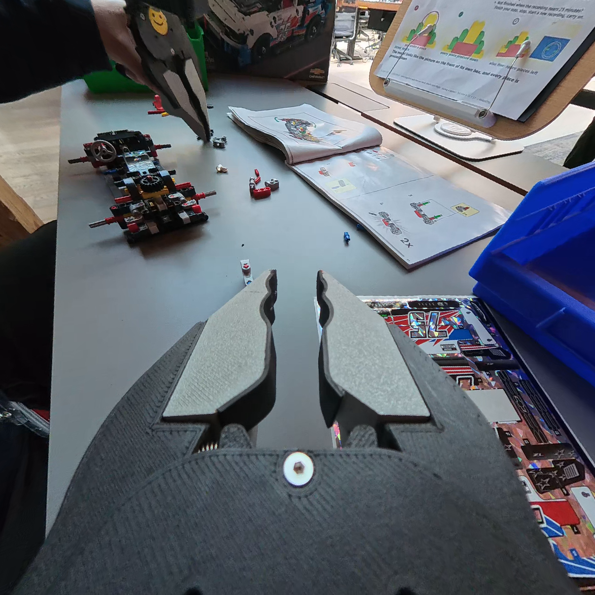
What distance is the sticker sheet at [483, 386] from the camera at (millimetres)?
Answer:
183 mm.
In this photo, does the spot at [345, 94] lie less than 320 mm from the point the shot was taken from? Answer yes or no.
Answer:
No.
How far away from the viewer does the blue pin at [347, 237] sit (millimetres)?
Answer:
279 mm.
